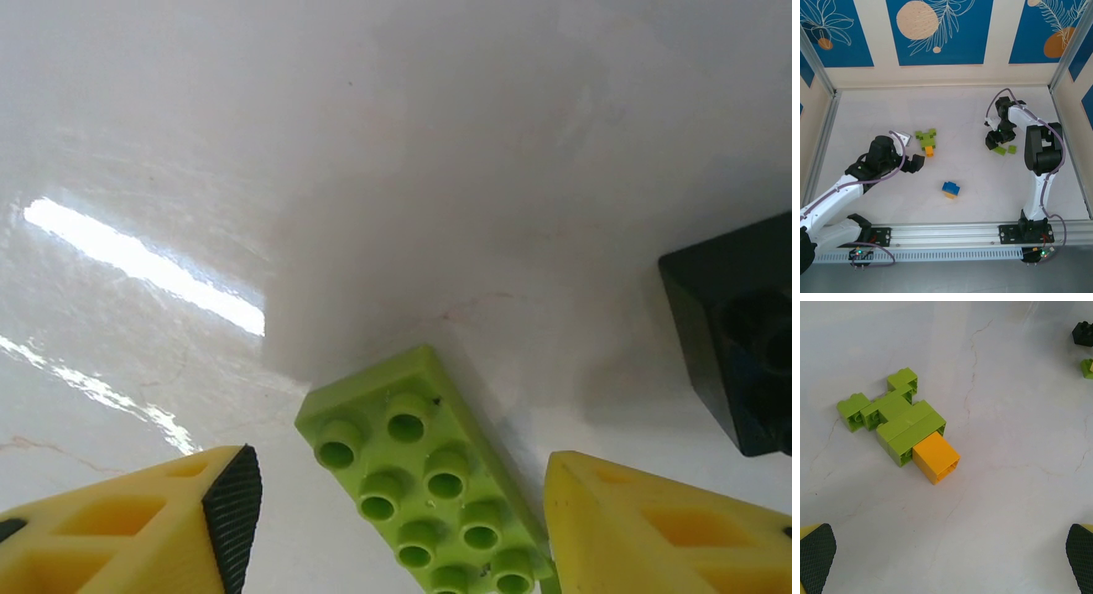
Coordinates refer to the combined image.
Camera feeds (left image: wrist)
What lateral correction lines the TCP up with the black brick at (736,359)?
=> 5.0 centimetres to the right
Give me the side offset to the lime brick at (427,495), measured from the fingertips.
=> 0.6 centimetres to the right
